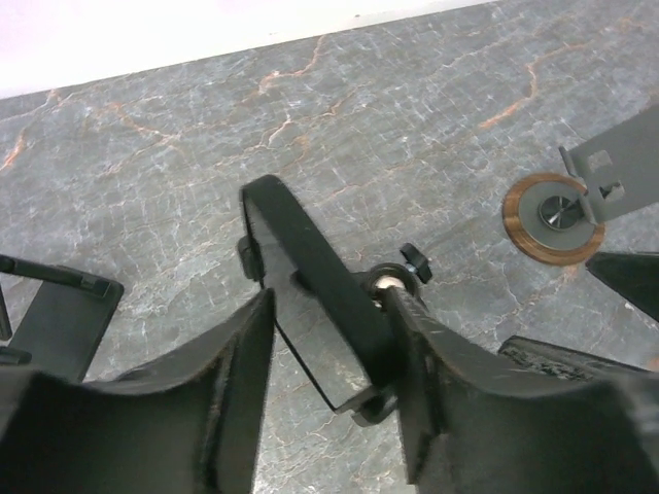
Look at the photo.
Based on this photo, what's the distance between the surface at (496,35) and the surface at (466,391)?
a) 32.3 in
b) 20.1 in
b) 20.1 in
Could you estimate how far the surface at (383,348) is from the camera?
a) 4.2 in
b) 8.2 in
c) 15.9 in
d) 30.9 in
a) 4.2 in
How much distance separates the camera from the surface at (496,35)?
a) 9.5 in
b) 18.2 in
b) 18.2 in
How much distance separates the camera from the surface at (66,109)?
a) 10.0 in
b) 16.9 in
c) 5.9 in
b) 16.9 in
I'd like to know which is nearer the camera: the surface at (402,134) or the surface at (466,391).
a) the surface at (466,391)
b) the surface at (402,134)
a) the surface at (466,391)
